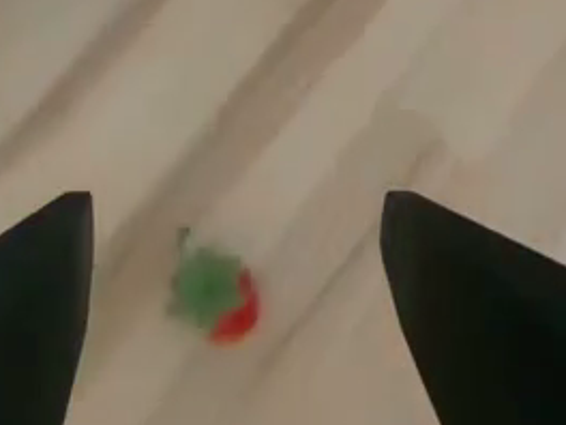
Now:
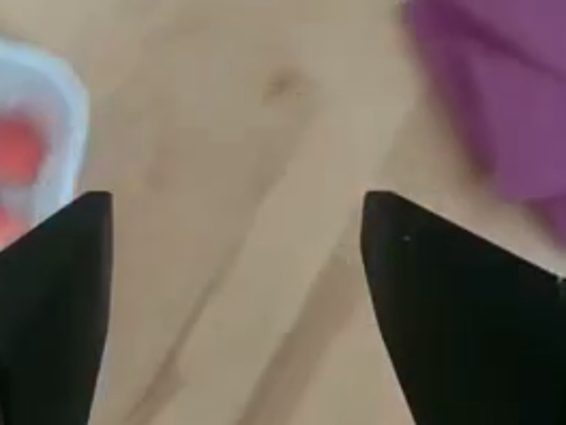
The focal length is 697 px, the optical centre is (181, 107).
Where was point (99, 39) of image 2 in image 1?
out of view
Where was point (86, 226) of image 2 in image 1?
on the gripper
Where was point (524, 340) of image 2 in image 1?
on the gripper
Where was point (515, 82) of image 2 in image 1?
out of view
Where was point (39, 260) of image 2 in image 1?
on the gripper
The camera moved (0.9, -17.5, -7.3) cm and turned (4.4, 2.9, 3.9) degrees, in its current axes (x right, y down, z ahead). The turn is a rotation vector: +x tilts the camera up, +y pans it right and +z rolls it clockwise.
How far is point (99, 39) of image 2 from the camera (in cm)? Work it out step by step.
In image 1: out of view, so can't triangulate
Estimated depth: about 35.0 cm
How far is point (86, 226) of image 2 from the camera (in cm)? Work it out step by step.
In image 1: it moves with the camera, so can't triangulate
Estimated depth: about 9.1 cm
